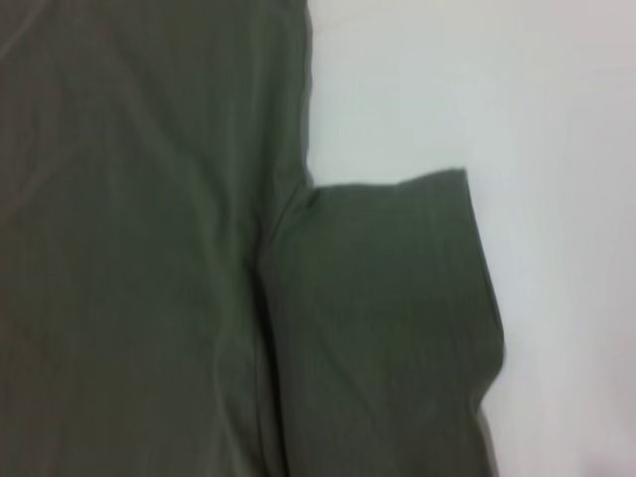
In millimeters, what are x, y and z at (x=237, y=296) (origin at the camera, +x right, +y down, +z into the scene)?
(-46, 30, 321)

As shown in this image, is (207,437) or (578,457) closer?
(578,457)

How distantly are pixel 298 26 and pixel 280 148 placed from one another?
84mm

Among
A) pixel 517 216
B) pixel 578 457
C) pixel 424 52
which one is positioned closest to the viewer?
pixel 578 457

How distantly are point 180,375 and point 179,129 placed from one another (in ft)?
0.507

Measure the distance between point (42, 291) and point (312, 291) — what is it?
0.179 meters

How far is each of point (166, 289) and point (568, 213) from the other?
0.708 ft

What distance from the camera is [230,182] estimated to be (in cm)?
34.8

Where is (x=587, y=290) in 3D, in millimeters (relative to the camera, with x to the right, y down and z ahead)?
(116, 22, 268)

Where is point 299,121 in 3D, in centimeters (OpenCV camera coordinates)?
(-1.4, -6.9, 35.0)

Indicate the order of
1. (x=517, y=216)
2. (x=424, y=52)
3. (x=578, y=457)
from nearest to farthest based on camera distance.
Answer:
1. (x=578, y=457)
2. (x=517, y=216)
3. (x=424, y=52)

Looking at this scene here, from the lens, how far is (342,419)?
0.930 ft

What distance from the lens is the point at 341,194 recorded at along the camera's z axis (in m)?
0.328

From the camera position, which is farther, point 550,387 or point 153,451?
point 153,451

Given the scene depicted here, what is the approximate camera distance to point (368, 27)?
0.360 metres

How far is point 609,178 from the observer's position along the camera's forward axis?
28.1 cm

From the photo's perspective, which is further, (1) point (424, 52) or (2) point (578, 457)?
(1) point (424, 52)

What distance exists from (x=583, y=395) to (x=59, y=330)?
284mm

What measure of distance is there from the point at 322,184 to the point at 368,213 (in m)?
0.035

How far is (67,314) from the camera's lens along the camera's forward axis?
1.181 feet

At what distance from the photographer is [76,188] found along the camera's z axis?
1.300 feet

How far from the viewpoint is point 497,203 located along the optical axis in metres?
0.298

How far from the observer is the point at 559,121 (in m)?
0.299
